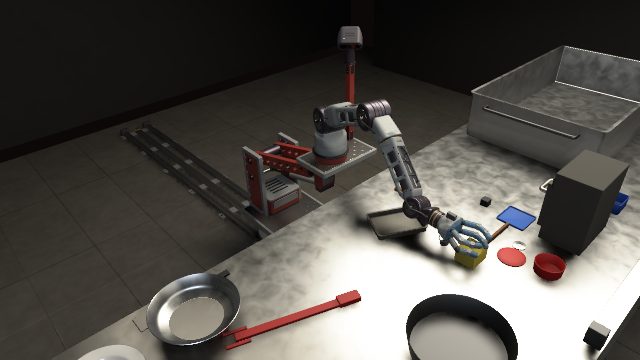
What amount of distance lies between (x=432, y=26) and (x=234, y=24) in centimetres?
216.7

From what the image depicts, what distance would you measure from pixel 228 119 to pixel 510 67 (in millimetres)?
2738

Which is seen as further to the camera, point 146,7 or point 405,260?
point 146,7

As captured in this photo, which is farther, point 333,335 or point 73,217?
point 73,217

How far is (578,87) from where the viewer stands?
105.40 inches

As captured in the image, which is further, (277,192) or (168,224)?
(168,224)

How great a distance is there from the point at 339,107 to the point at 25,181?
2.99 metres

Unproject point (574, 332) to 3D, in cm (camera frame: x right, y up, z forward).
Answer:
(69.5, -41.7, 126.6)

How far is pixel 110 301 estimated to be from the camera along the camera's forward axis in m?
2.58

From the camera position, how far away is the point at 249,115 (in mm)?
4576

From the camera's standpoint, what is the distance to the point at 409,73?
5.31m

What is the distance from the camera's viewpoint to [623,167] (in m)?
1.48

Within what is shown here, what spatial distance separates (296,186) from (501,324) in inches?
66.42

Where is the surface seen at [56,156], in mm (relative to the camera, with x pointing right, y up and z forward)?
(-2263, 202, 3981)

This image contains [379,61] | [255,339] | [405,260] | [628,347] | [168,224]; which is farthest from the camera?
[379,61]

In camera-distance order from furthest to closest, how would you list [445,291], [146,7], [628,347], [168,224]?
[146,7], [168,224], [628,347], [445,291]

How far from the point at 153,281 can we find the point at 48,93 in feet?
8.22

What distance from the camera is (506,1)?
4.17m

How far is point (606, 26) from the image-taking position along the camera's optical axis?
3669 millimetres

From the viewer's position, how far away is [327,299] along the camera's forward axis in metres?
1.39

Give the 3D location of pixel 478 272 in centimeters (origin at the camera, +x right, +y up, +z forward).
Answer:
(50.1, -29.3, 146.7)

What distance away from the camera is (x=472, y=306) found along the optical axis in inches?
51.37

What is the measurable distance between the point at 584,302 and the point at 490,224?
1.321 ft
